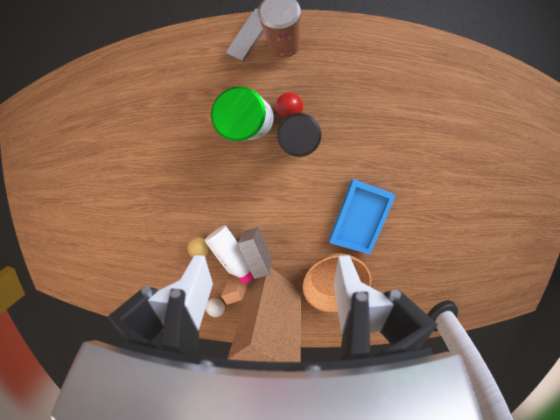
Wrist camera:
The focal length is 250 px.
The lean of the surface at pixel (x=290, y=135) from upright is 90°.
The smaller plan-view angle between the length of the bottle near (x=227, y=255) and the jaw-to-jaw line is 59°.
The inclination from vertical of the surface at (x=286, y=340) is 0°.
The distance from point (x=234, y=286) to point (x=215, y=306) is 77 millimetres.
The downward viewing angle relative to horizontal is 72°.
